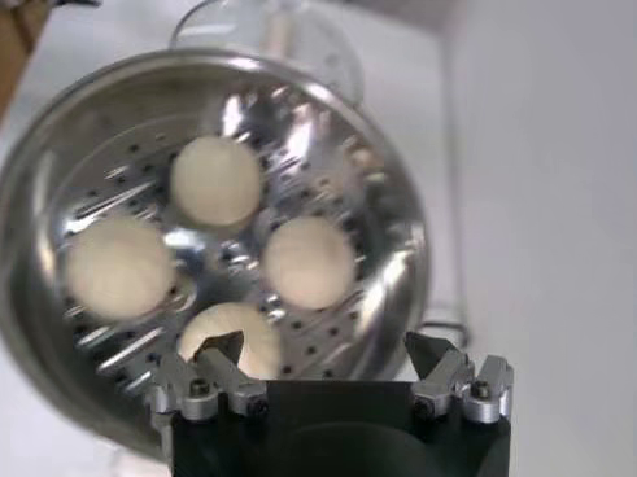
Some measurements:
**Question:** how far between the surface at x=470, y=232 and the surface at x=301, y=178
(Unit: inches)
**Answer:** 12.0 in

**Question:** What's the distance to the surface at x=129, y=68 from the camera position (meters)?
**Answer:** 0.305 m

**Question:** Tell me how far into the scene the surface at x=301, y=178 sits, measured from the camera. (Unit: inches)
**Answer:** 15.7 in

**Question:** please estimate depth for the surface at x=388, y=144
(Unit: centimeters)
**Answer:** 35.0 cm

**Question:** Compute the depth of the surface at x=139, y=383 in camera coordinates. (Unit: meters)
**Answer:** 0.301 m

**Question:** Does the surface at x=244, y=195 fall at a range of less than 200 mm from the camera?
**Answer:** No

